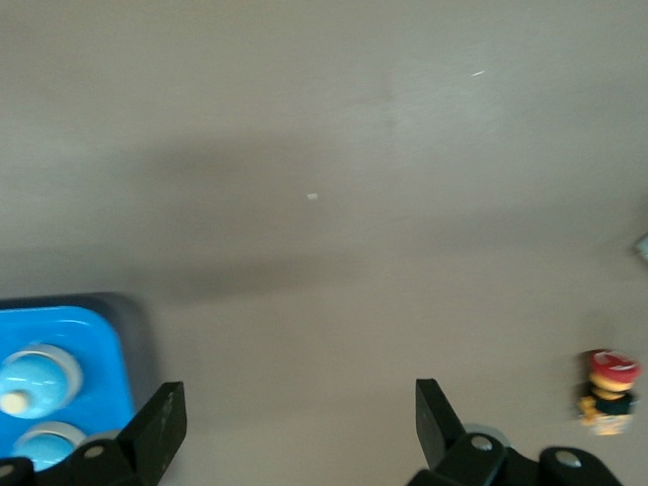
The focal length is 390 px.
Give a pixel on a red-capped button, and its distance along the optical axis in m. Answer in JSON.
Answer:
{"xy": [610, 389], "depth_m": 0.367}

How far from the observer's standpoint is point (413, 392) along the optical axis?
1.287ft

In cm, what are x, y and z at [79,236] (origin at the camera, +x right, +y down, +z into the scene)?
(-21.5, -0.7, 33.8)

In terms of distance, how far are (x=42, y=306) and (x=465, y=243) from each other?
0.389m

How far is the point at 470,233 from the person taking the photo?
1.151 feet

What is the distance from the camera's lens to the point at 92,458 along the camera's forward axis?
0.100 metres

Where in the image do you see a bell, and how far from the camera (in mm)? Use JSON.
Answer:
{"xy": [35, 376], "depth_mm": 333}

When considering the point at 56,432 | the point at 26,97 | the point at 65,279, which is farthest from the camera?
the point at 56,432

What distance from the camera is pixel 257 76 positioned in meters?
0.310

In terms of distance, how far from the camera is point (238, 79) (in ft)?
1.018

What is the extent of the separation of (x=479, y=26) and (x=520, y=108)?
0.074 metres

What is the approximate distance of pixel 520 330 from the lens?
1.240ft

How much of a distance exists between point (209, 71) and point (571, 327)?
1.325 feet

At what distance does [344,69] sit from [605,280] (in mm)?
310

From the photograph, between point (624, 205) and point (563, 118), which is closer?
point (563, 118)

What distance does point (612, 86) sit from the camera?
0.322m

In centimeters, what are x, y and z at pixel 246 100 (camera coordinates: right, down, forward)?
(-6.4, -11.6, 31.5)

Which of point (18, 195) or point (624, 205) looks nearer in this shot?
point (18, 195)

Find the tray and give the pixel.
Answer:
(96, 339)

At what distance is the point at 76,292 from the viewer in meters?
0.351
